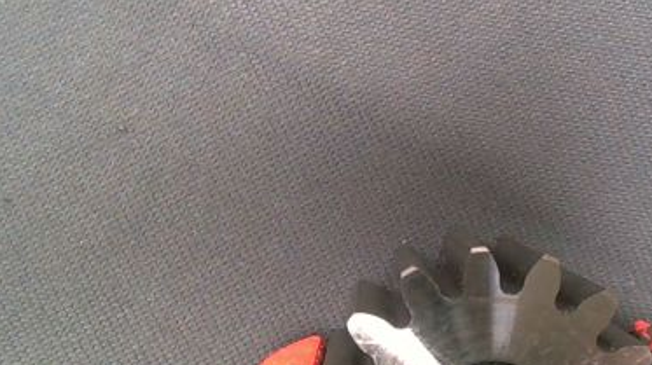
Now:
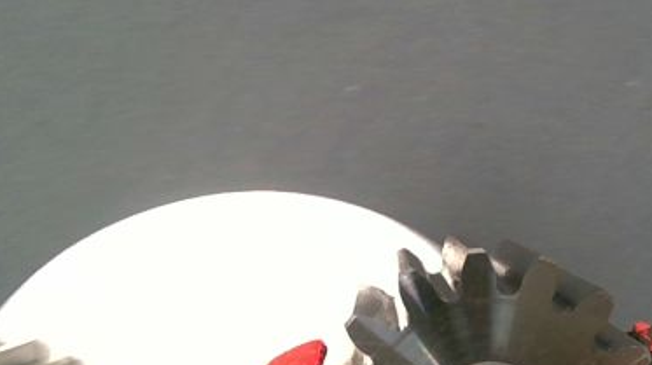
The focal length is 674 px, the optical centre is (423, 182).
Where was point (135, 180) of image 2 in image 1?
out of view
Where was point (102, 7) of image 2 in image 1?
out of view
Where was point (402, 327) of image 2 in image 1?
moved
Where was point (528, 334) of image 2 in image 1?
moved
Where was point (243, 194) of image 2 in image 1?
out of view
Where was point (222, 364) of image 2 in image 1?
out of view
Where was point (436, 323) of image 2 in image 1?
moved
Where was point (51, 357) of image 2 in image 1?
out of view
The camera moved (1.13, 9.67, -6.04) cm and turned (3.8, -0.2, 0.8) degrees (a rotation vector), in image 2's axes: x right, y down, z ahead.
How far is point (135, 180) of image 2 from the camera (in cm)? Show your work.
In image 1: out of view, so can't triangulate
Depth by eye ≈ 15.3 cm
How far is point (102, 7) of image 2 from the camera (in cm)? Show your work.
In image 1: out of view, so can't triangulate
Depth by eye ≈ 15.3 cm
